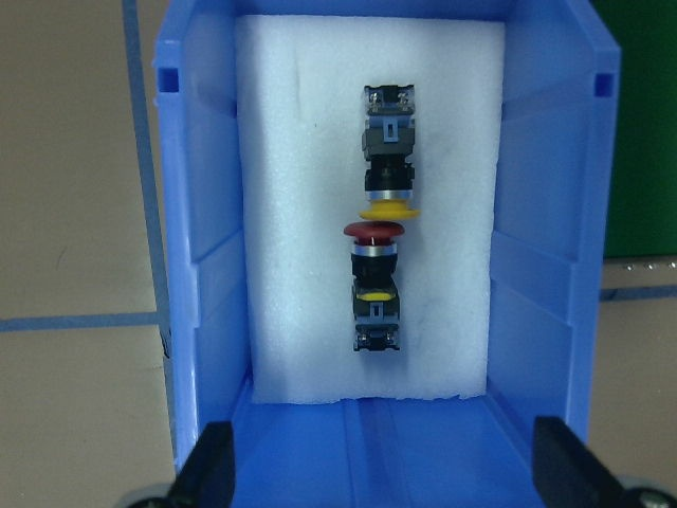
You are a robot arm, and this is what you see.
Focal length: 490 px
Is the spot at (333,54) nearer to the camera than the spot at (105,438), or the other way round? The spot at (333,54).
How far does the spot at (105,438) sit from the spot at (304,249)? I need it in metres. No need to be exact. About 0.22 m.
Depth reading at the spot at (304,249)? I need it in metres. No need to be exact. About 0.33 m.
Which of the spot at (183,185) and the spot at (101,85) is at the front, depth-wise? The spot at (183,185).
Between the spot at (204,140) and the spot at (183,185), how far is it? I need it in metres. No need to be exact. About 0.04 m.
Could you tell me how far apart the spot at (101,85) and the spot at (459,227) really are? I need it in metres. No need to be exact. About 0.26 m.
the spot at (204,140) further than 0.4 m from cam No.
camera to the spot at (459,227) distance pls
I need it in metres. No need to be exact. About 0.33 m.
